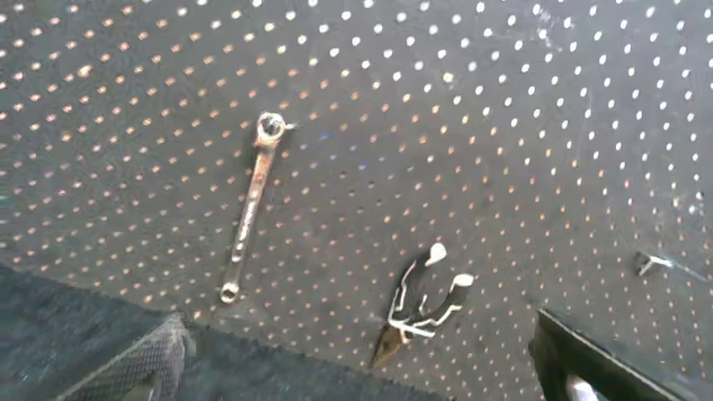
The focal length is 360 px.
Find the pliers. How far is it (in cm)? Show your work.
Position in the image: (409, 322)
Endpoints: (394, 293), (435, 334)
Span in pixels = sqrt((435 - 394)^2 + (334 - 293)^2) = 58 px
Physical span ≈ 5.2 cm
Depth = focal length * physical span / span in pixels = 360 * 5.2 / 58 = 32.3 cm
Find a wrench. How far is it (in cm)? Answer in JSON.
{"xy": [273, 127], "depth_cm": 28.2}
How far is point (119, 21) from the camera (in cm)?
27.2
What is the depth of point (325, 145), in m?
0.302
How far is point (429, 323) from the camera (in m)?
0.326
